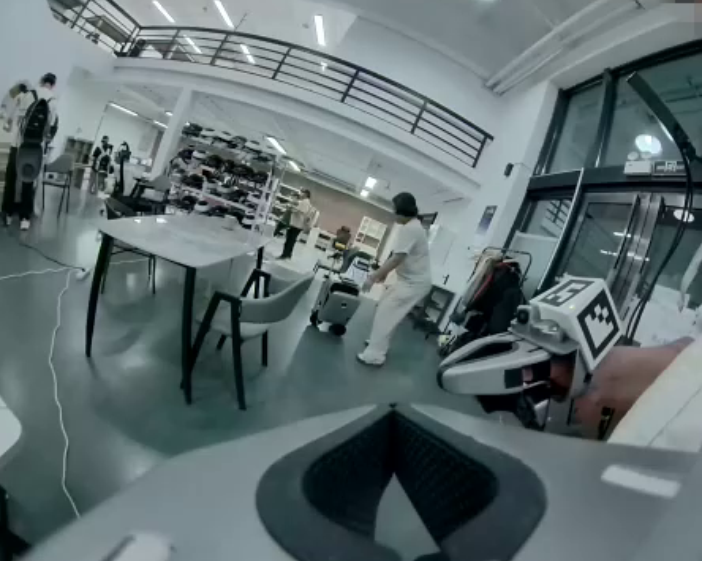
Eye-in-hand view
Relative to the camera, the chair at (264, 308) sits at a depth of 116.8 centimetres.
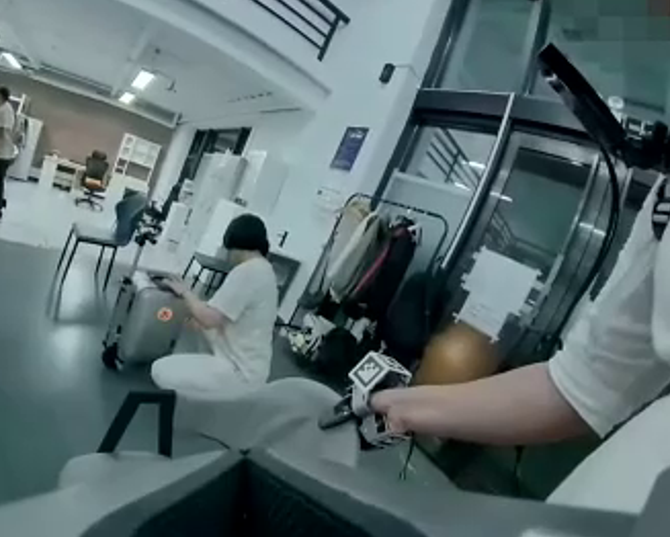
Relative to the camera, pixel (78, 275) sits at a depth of 197.2 centimetres.
